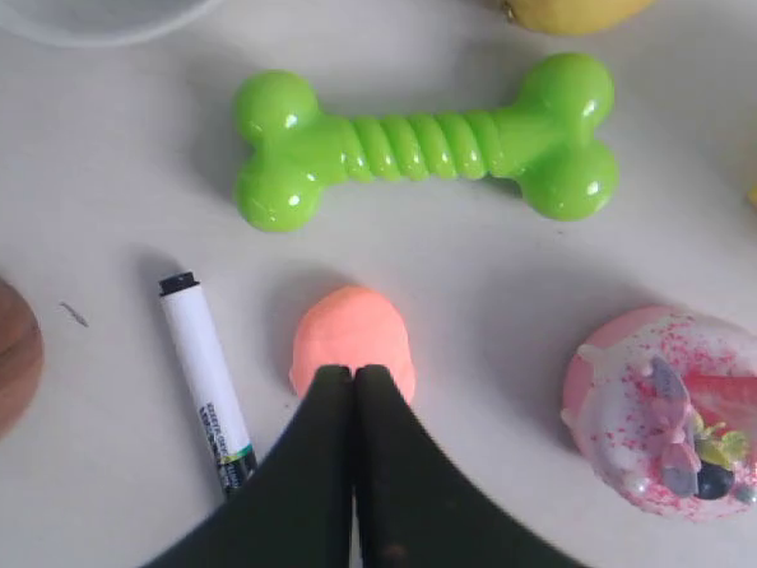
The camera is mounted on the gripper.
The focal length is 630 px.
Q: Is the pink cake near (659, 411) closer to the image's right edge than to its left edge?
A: yes
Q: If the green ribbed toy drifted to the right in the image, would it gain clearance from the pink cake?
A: no
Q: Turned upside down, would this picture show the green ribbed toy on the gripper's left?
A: yes
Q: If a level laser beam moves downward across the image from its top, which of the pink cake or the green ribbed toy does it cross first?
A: the green ribbed toy
